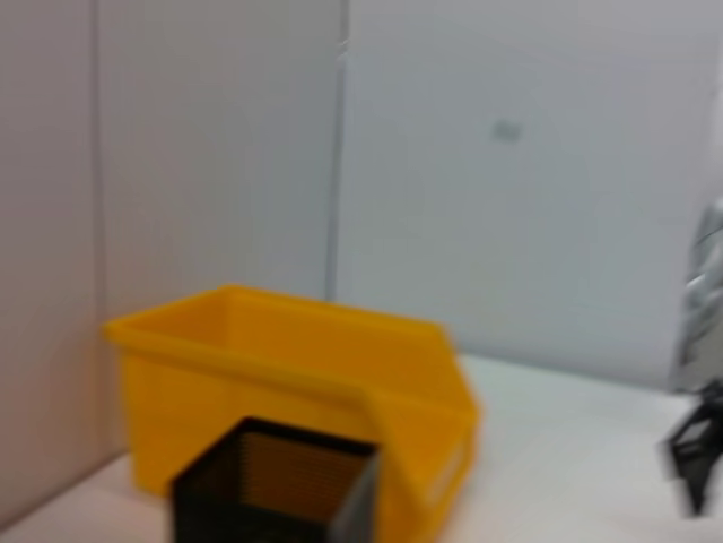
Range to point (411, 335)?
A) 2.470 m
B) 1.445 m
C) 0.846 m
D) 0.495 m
D) 0.495 m
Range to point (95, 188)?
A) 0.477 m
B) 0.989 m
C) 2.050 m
A) 0.477 m
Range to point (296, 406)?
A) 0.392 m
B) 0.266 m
A) 0.392 m
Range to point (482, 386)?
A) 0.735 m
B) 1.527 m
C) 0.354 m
A) 0.735 m
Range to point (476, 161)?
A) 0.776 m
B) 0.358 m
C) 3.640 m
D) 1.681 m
A) 0.776 m
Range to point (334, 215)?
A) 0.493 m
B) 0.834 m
B) 0.834 m
